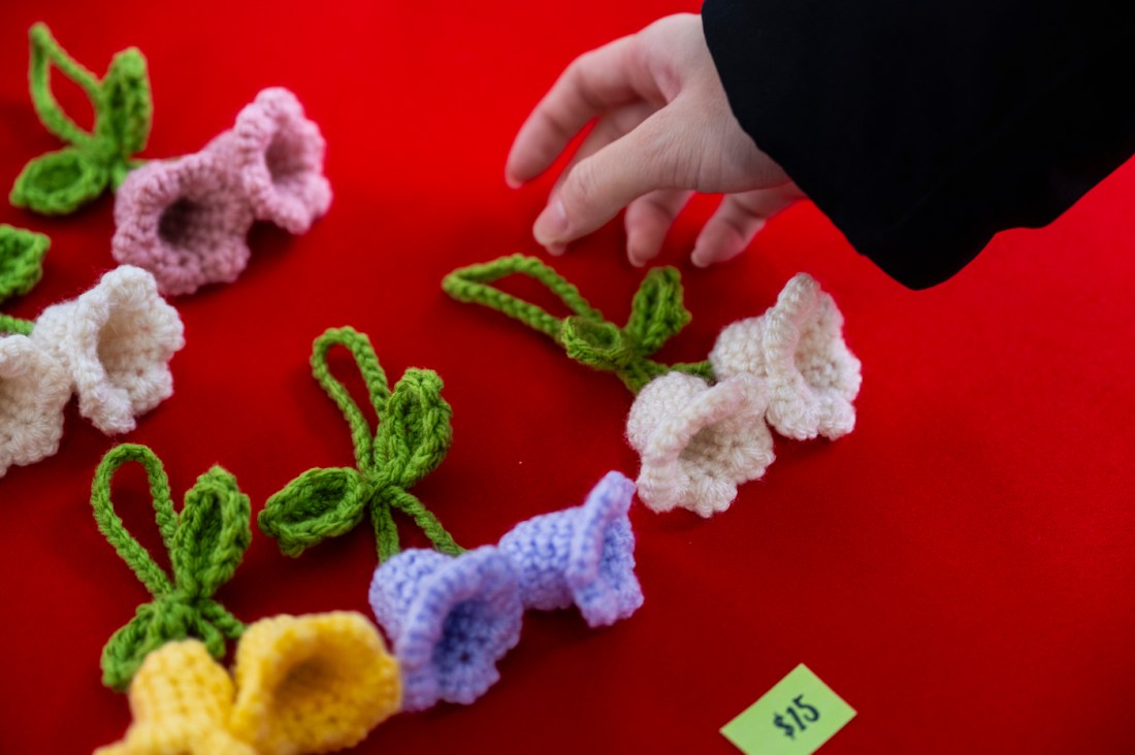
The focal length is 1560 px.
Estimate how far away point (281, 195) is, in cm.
55.4
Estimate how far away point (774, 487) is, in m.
0.49
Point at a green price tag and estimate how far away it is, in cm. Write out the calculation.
Position in the image: (790, 718)
Endpoints: (728, 740), (841, 698)
Size in the image = √((841 − 728)² + (740 − 698)²) = 121 px
Physical size ≈ 3.4 cm
Distance = focal length × physical size / size in the image = 1560 × 3.4 / 121 = 43.8 cm
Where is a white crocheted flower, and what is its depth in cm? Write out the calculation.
Position in the image: (115, 347)
Endpoints: (110, 271), (121, 431)
Size in the image = √((121 − 110)² + (431 − 271)²) = 160 px
Physical size ≈ 5.0 cm
Distance = focal length × physical size / size in the image = 1560 × 5.0 / 160 = 48.8 cm
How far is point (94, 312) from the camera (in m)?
0.47
